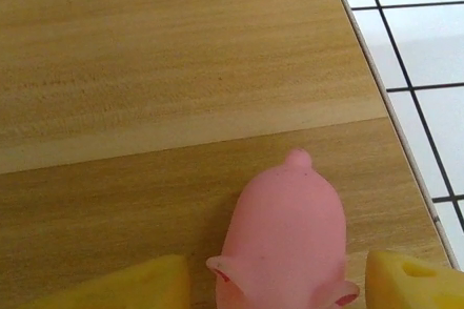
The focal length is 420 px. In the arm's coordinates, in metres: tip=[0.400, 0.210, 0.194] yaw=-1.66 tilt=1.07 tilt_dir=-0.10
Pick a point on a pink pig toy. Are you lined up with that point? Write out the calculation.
Pink pig toy: at (283, 288)
Spot straight below the gripper: (277, 275)
Gap right in the picture ≈ 0.000 m
Gap up in the picture ≈ -0.005 m
Picture right, in the arm's axes = (cos(yaw), sin(yaw)) = (cos(-1.66), sin(-1.66)) = (-0.089, -0.996)
Picture up, in the arm's axes = (-sin(yaw), cos(yaw)) = (0.996, -0.089)
Move = gap right × picture right + gap up × picture up = 0.000 × (-0.089, -0.996) + (-0.005) × (0.996, -0.089) = (-0.005, 0.000) m
Goal = tip + move = (0.400, 0.210) + (-0.005, 0.000) = (0.395, 0.210) m
Distance to move = √((-0.005)² + 0.000²) = 0.005 m
Lined up (within 0.02 m)? 0.005 < 0.02, so yes
